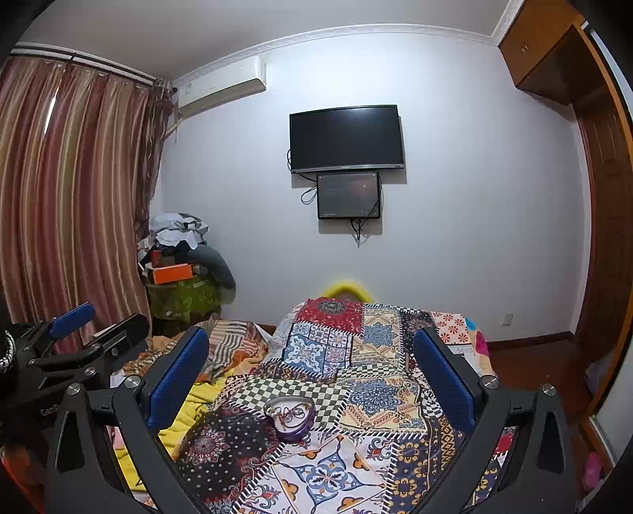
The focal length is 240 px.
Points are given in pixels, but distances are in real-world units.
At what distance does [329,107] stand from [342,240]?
3.068ft

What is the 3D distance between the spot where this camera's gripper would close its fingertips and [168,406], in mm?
83

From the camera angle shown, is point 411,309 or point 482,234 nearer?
point 411,309

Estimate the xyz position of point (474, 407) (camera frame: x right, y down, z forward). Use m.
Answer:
(0.056, 0.050, 0.058)

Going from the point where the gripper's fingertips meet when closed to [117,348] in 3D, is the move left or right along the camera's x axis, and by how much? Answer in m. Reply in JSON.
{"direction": "left", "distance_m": 0.110}

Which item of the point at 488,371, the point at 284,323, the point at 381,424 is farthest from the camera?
the point at 284,323

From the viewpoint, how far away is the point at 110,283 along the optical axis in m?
1.349

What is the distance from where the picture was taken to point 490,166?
1.200 m

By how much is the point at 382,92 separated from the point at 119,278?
2287 mm

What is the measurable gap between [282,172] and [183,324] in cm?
128.2

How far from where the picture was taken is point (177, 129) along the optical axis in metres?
1.818

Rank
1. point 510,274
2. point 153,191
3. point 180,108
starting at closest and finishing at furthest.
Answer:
point 510,274 → point 180,108 → point 153,191

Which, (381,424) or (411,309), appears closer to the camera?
(381,424)

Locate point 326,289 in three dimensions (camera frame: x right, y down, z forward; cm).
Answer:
(12.8, 19.5, 167.4)

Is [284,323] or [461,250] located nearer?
[284,323]

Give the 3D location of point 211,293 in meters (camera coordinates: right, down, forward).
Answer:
(-0.739, 0.244, 1.759)

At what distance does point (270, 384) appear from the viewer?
0.500 metres

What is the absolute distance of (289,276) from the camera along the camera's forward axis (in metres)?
1.729

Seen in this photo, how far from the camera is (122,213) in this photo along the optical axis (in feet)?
4.768

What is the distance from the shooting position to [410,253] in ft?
4.831

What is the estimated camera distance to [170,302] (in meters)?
1.502

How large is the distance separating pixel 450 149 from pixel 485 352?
1.242m

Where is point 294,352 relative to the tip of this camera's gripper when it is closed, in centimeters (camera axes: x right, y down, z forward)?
(-4.2, 24.1, 58.0)

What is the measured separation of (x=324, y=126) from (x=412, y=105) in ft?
2.048

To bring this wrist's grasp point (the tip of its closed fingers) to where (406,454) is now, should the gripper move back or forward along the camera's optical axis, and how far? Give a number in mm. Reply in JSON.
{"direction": "forward", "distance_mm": 159}

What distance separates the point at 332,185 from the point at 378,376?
1.185 m

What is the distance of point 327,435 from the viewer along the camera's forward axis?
0.358 m
